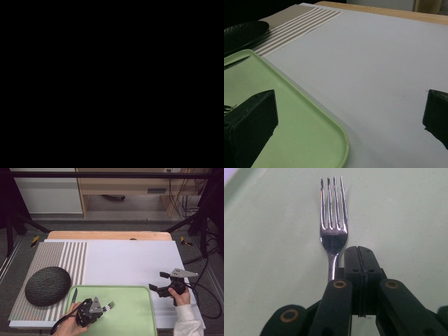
Please tell me the depth of the steel fork at pixel (333, 232) as seen from the camera. (in cm)
=> 13.7 centimeters.
please estimate depth for the point at (352, 207)
(in cm)
=> 14.3 centimeters.
From where this photo was taken, how far away is the point at (364, 193) (cm)?
=> 14.6 centimeters.
Compute the depth of the point at (236, 307) in camera coordinates. (in cm)
=> 12.7 centimeters.
Is the point at (256, 255) less than 7 centimeters away from where the picture was taken? Reply YES or NO.
=> NO.
